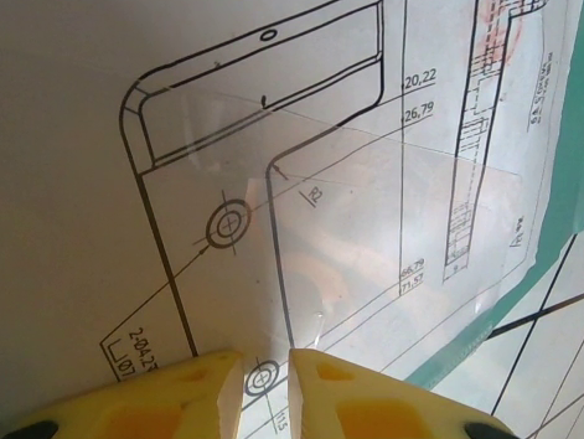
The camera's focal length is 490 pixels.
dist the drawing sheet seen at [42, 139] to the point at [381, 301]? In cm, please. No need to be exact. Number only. 8
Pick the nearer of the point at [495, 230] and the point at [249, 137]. point at [249, 137]
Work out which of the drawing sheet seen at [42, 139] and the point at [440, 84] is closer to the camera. drawing sheet seen at [42, 139]
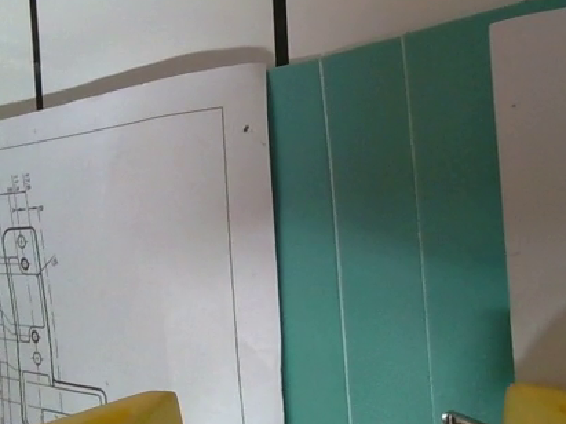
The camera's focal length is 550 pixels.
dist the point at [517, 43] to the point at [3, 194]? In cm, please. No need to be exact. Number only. 18
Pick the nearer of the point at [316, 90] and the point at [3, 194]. point at [316, 90]
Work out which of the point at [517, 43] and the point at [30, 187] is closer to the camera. point at [517, 43]
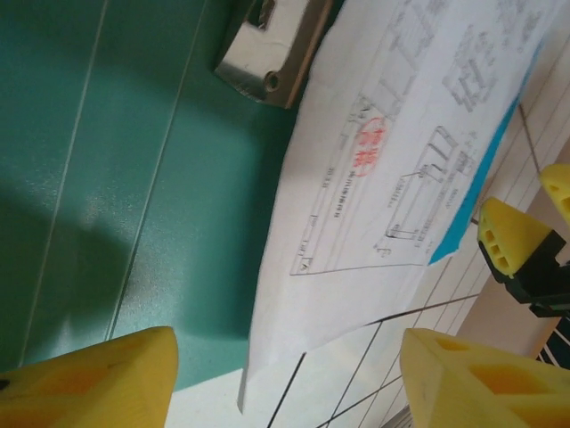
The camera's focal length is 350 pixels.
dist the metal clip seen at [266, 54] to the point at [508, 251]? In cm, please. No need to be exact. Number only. 27
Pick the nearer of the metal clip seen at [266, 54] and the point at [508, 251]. metal clip seen at [266, 54]
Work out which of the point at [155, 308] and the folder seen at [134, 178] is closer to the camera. folder seen at [134, 178]
